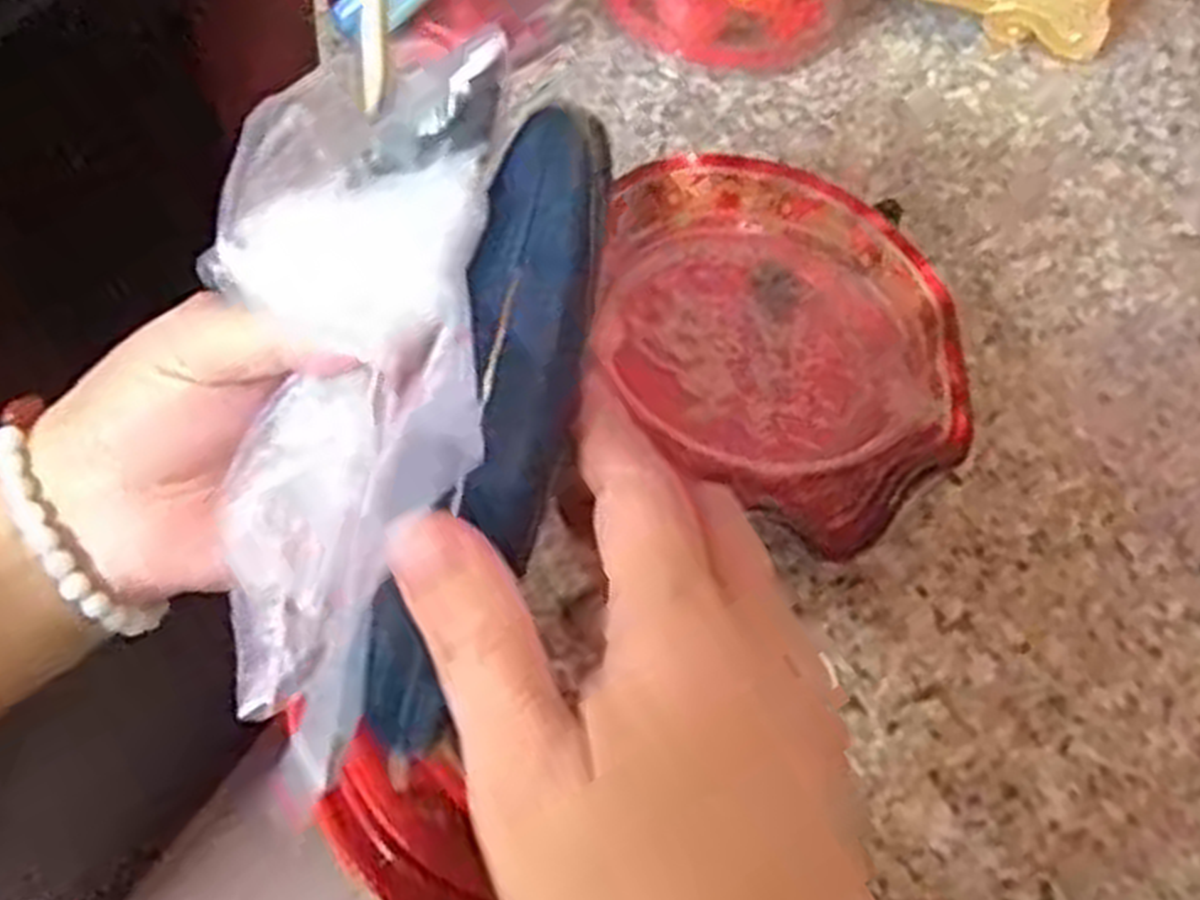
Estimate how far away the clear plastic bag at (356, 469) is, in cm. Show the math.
Edges: (356, 58), (311, 805)
True size ≈ 17.6 cm
Size in pixels = √((356 − 311)² + (805 − 58)²) = 748 px
Focal length ≈ 1240 px
Depth = focal length × true size / size in pixels = 1240 × 17.6 / 748 = 29.2 cm
